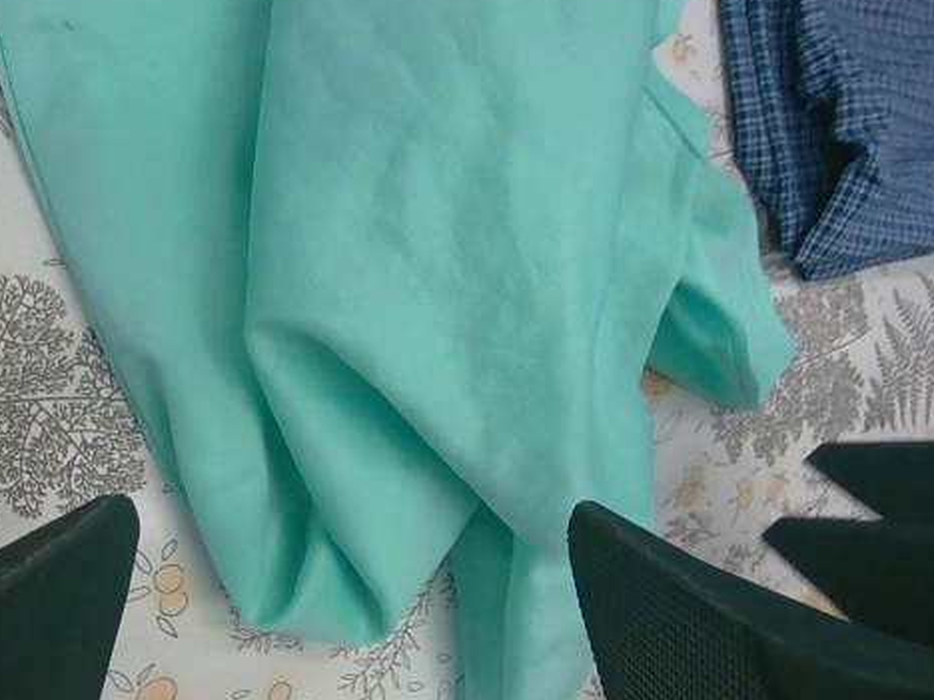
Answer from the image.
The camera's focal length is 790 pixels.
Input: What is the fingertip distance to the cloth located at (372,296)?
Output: 7.9 cm
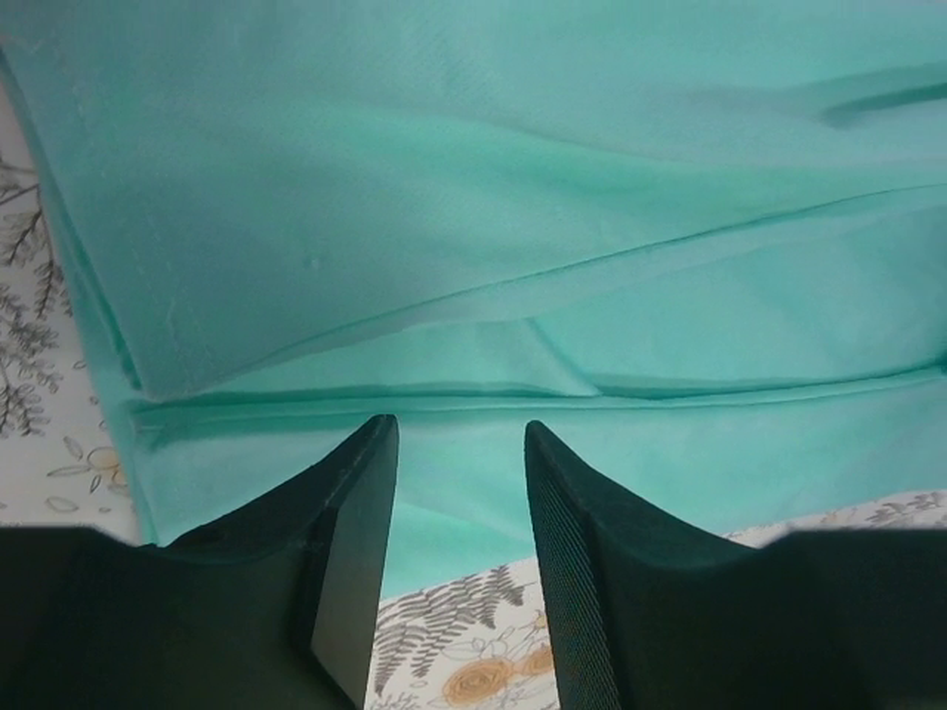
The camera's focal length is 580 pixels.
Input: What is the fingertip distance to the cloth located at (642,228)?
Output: 10.2 cm
